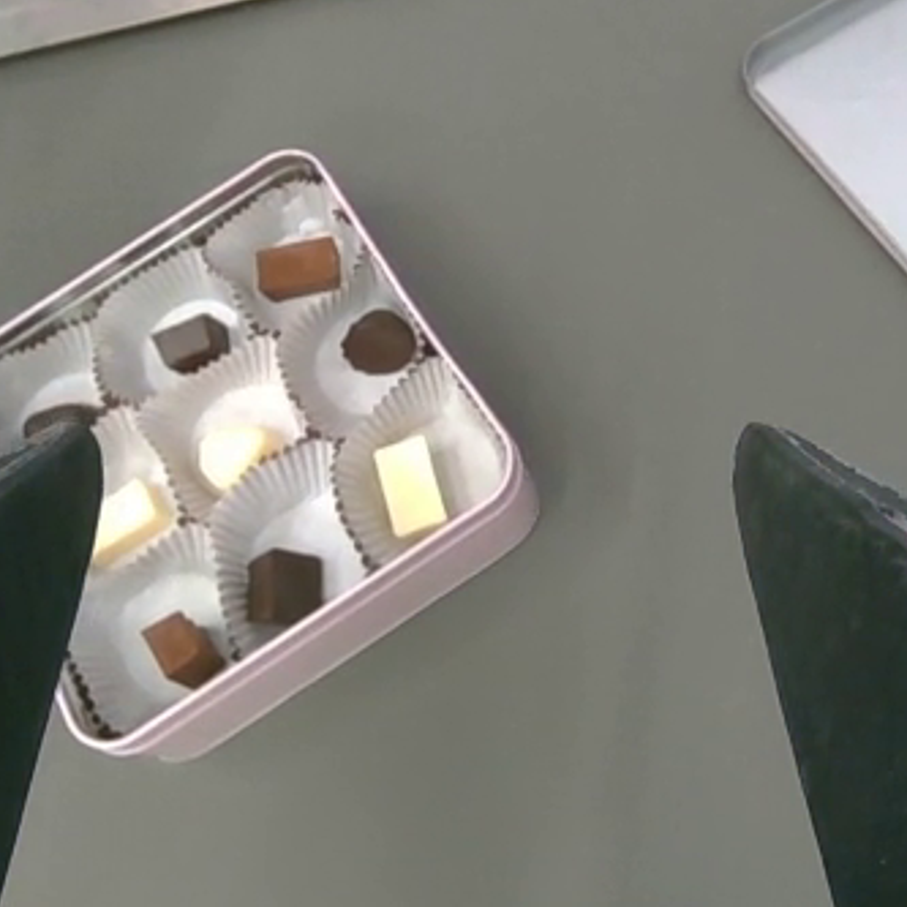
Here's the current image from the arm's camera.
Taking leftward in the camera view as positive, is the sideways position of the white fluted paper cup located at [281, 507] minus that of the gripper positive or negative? positive
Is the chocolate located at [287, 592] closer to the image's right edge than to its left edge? no
